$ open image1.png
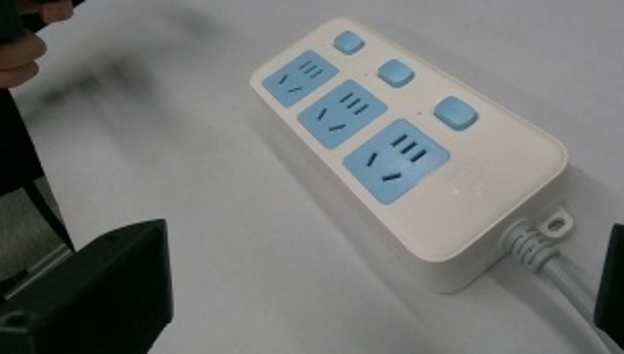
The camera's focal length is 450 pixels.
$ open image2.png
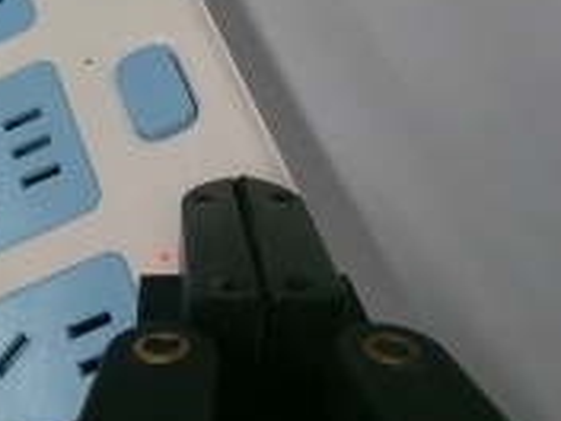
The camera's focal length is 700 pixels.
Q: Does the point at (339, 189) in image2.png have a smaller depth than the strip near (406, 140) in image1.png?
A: Yes
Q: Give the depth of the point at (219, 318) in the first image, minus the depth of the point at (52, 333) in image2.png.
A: 9.0 centimetres
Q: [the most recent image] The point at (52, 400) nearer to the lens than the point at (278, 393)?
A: No
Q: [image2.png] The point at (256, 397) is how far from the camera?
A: 7.6 centimetres
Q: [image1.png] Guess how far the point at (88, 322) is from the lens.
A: 6.6 centimetres
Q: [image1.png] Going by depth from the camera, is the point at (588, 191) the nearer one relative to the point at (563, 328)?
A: No
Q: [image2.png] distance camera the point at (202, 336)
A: 7.1 centimetres
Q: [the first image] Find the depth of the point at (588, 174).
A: 17.8 centimetres
